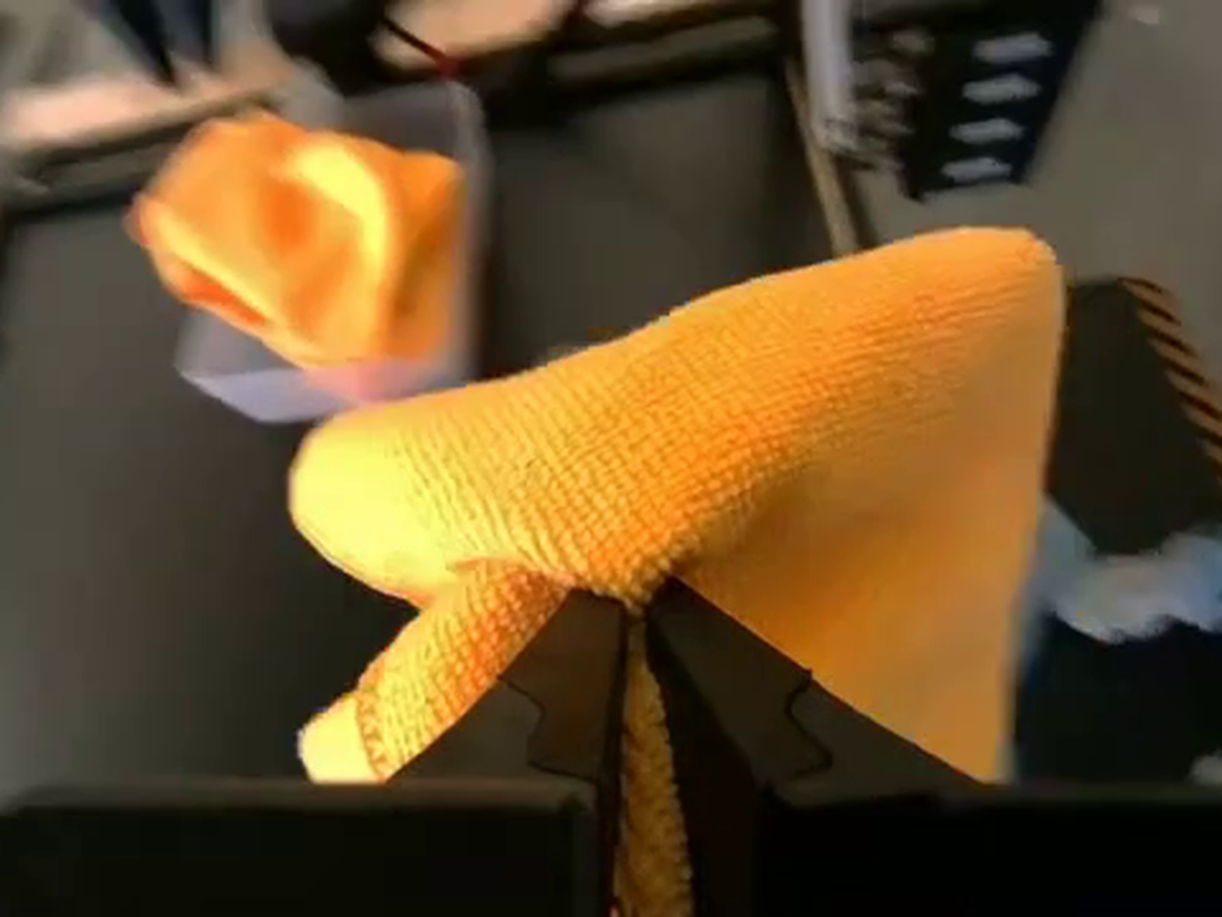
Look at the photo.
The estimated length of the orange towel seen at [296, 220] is 8.8 inches.
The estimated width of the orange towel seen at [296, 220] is 5.7 inches.
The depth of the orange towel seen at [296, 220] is 21.1 inches.
